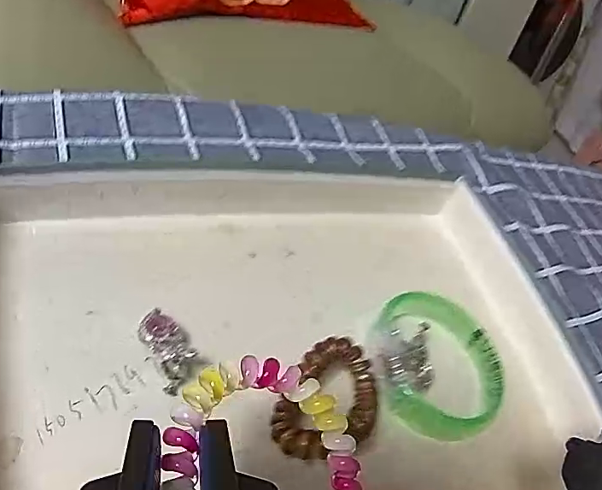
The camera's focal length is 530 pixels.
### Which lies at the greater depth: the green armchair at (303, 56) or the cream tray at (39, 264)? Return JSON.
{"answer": "green armchair"}

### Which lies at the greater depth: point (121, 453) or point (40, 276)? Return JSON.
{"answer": "point (40, 276)"}

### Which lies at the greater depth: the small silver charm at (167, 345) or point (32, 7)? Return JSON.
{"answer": "point (32, 7)"}

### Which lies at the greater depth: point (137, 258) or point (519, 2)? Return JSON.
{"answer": "point (519, 2)"}

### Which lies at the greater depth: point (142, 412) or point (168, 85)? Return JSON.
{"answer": "point (168, 85)"}

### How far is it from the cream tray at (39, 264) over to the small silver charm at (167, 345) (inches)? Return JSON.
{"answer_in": 2.8}

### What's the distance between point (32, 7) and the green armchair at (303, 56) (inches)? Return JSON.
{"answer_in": 14.0}

